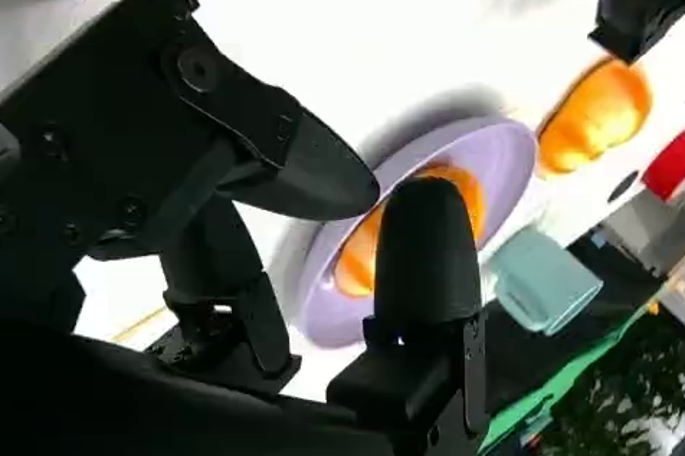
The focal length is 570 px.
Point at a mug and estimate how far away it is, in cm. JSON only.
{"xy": [546, 279], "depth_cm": 56.0}
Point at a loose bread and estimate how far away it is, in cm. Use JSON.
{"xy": [595, 112], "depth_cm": 39.3}
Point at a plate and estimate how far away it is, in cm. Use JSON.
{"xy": [498, 167], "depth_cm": 38.3}
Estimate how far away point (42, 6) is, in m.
0.140
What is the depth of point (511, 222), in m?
0.535
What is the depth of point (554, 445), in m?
4.222
